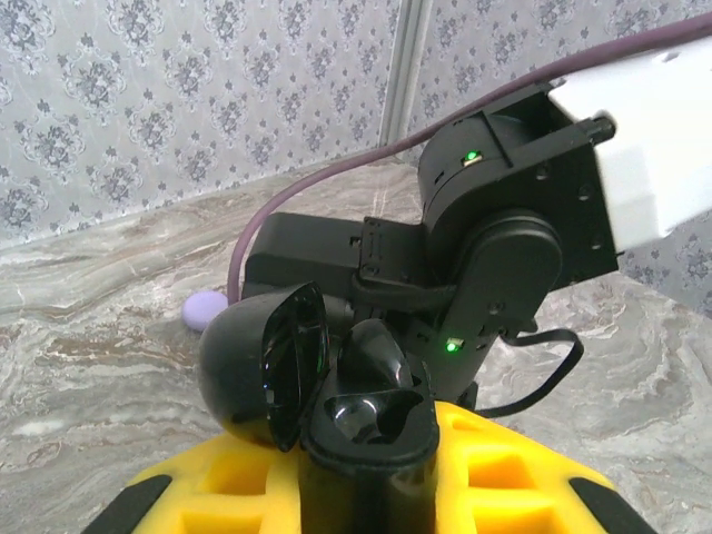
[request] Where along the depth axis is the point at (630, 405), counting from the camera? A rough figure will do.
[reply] The point at (630, 405) sits about 44 cm away.
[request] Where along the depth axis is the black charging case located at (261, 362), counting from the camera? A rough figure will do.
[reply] The black charging case located at (261, 362) sits about 6 cm away.
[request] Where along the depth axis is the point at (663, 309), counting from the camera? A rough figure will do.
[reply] The point at (663, 309) sits about 58 cm away.
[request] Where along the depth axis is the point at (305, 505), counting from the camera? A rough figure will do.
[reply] The point at (305, 505) sits about 6 cm away.
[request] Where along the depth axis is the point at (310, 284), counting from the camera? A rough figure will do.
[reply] The point at (310, 284) sits about 9 cm away.
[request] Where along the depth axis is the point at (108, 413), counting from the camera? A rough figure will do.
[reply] The point at (108, 413) sits about 36 cm away.
